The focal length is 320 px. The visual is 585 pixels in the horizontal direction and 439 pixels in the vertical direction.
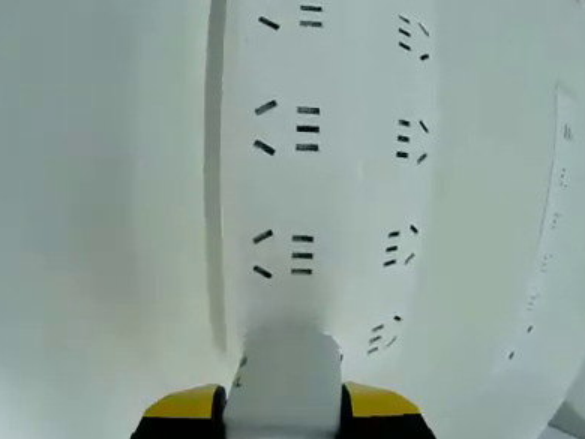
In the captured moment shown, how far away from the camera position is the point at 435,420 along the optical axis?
0.25 metres

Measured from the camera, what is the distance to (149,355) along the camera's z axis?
0.473 feet

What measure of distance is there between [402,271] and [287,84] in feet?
0.30

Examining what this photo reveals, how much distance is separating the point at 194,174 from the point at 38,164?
2.92 inches

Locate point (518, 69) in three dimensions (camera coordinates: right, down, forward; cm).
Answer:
(16.5, -11.5, 17.0)

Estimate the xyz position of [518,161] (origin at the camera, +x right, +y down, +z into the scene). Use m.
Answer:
(0.166, -0.047, 0.189)

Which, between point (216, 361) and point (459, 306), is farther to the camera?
point (459, 306)

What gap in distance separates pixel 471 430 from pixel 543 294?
20.4 cm

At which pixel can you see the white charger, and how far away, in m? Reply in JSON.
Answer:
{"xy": [284, 394], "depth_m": 0.086}

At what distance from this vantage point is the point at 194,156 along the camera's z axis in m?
0.13

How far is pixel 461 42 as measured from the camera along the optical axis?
15.0 cm

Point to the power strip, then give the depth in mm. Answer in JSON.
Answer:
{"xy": [329, 132], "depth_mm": 109}

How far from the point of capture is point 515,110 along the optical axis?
0.18 metres

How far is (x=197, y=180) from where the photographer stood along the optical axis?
132mm

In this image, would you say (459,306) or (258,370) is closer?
(258,370)

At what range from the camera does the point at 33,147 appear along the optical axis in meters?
0.10

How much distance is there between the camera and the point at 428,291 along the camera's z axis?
0.610 feet

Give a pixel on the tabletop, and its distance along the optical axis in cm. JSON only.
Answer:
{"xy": [29, 192], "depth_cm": 10.7}

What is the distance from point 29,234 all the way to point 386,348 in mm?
184

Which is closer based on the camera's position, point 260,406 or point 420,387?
point 260,406
